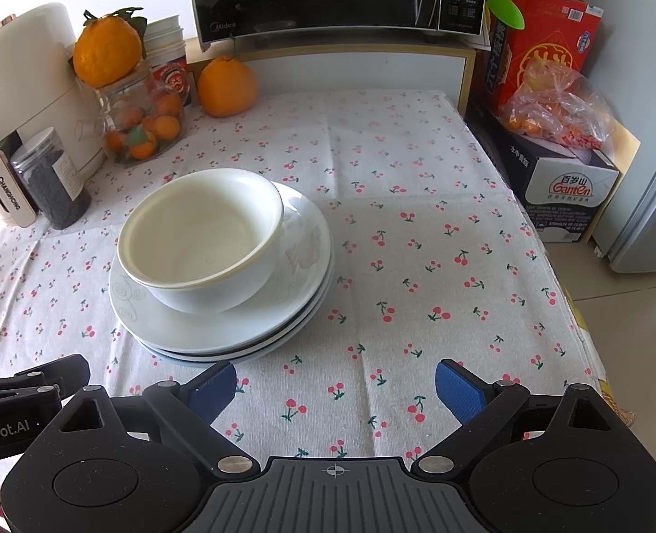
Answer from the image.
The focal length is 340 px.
From the camera's viewpoint, the closer of the white bowl @ <202, 240> and the bag @ <555, 102> is the white bowl.
The direct distance between the white bowl @ <202, 240> and point <561, 423> works out to 24.0 centimetres.
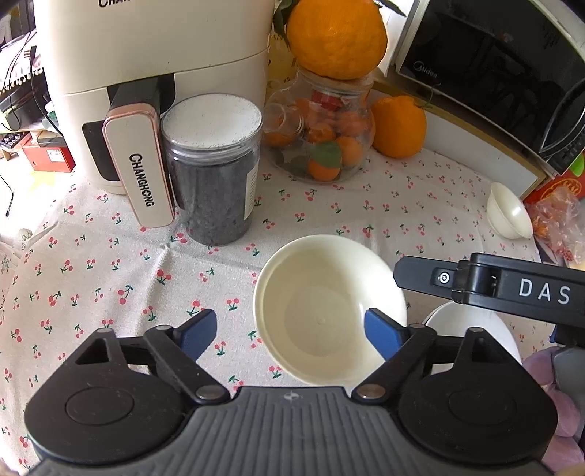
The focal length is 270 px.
From the camera's viewpoint, the closer of the cream air fryer @ <146, 73> and point <267, 41> is the cream air fryer @ <146, 73>.
The direct distance between the cream air fryer @ <146, 73> and point <316, 151> works out to 18.6 centimetres.
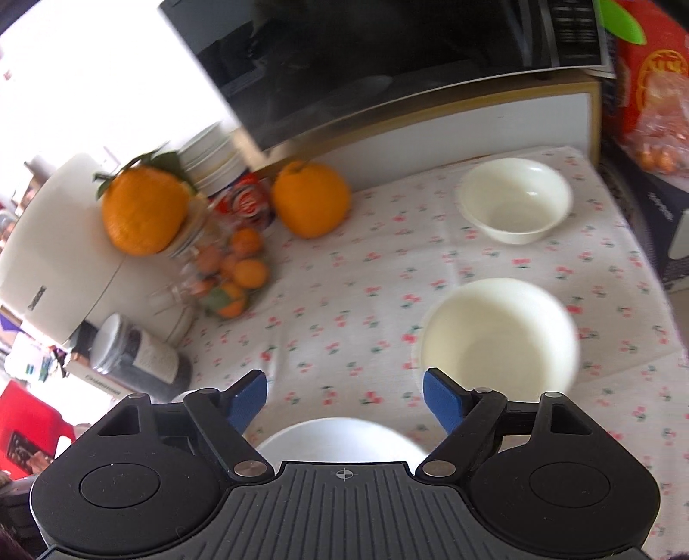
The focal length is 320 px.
From the camera's viewpoint, the closer of point <164, 302> and the white bowl @ <340, 440> is the white bowl @ <340, 440>.
The direct distance between the white bowl @ <340, 440> and point <523, 181> works out to 29.6 centimetres.
